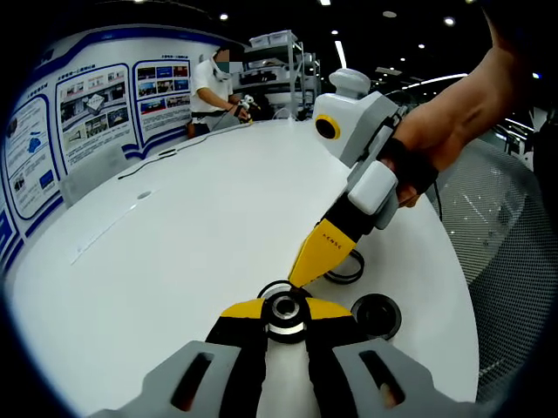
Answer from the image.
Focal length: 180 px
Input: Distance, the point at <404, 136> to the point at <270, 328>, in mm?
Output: 175 millimetres
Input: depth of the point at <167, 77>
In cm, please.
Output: 155.0 centimetres
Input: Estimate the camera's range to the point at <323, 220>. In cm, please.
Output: 11.3 centimetres
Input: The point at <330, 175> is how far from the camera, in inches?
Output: 14.4 inches
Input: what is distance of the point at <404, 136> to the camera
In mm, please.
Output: 113 millimetres
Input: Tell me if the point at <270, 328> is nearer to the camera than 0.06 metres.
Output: No
